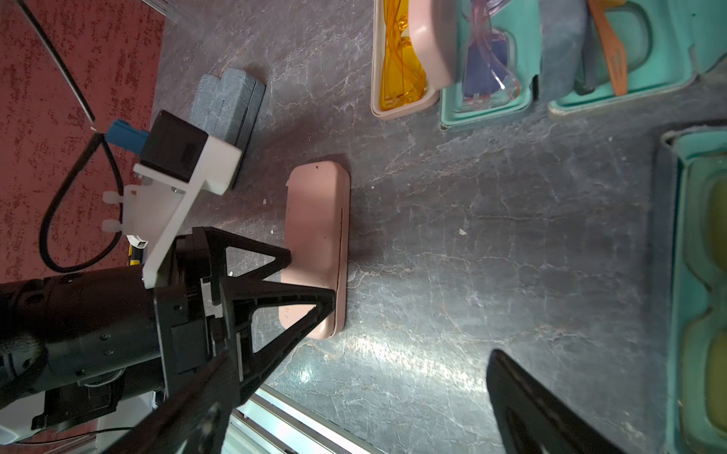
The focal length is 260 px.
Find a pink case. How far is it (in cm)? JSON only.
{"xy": [319, 183], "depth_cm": 25.9}
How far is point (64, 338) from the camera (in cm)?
12.9
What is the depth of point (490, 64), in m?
0.192
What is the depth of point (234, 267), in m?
0.370
